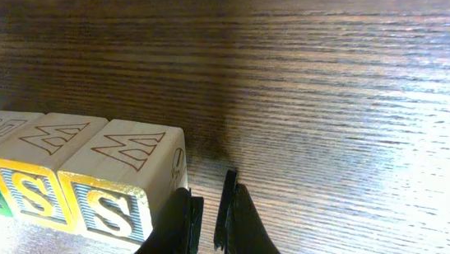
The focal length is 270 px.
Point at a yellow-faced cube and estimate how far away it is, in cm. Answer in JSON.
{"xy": [25, 160], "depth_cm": 8.3}
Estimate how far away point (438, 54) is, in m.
0.06
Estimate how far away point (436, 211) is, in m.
0.08
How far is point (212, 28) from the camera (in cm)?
7.6
